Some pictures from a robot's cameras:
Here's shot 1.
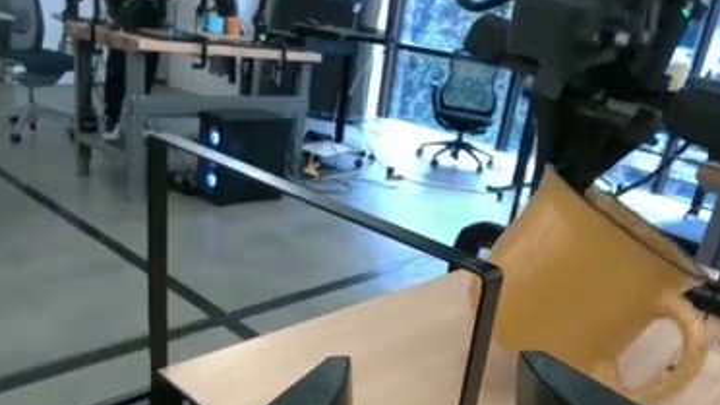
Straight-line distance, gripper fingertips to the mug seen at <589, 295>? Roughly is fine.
approx. 276 millimeters

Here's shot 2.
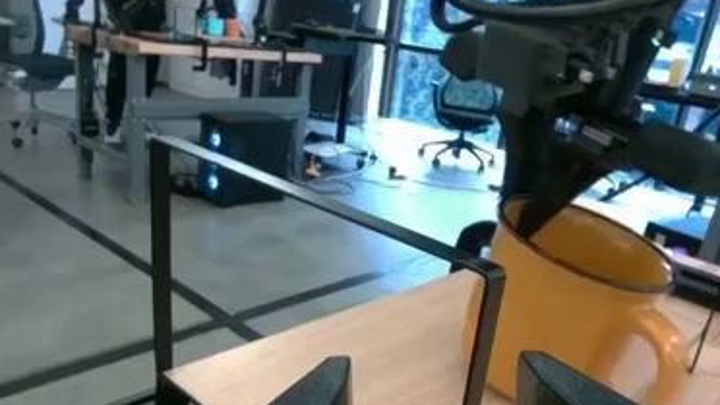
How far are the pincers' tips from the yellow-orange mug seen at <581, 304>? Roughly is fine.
approx. 253 millimeters

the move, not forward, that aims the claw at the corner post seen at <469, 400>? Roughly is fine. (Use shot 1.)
23 millimeters to the right; 61 millimeters down

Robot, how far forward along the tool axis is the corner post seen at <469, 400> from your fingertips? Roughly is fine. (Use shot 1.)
approx. 94 millimeters

